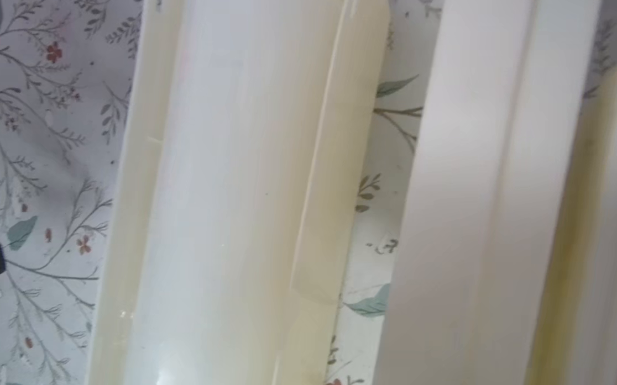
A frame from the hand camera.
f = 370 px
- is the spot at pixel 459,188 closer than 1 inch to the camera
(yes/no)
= no
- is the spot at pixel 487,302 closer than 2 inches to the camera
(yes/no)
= no
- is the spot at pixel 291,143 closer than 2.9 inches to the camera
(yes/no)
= no
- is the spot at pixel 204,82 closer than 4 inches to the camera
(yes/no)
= no
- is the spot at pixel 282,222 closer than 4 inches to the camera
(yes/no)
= no
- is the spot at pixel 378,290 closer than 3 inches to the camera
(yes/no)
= no
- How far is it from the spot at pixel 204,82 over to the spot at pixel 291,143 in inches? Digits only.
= 1.4
